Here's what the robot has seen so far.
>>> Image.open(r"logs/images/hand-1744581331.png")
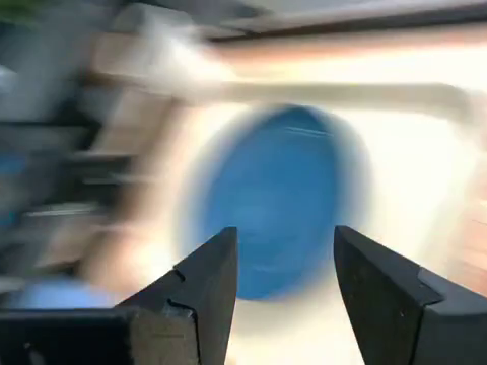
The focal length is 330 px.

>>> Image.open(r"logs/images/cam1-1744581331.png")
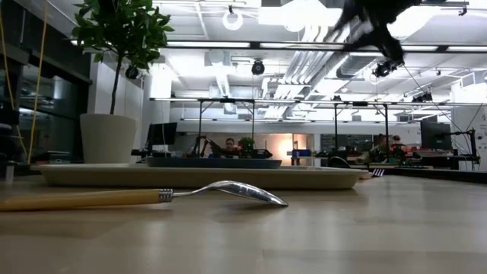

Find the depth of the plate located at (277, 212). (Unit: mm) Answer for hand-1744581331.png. I'd say 381 mm.
